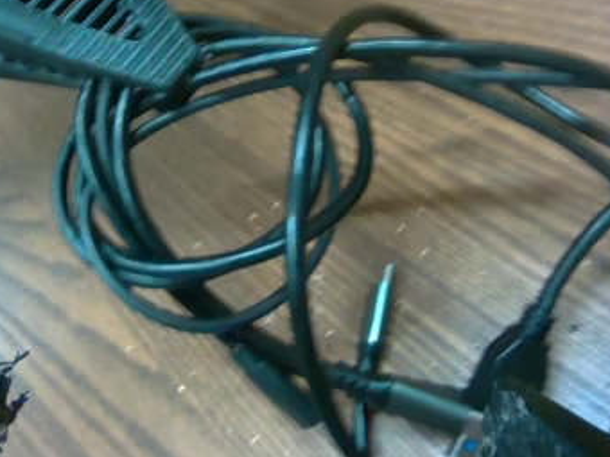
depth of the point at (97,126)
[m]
About 0.149 m
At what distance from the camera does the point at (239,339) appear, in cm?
About 16.1 cm
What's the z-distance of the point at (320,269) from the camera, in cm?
About 21.9 cm
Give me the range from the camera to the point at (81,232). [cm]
About 15.2 cm
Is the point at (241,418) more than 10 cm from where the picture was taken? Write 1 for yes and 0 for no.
1
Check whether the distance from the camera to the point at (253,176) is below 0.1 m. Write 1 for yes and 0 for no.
0
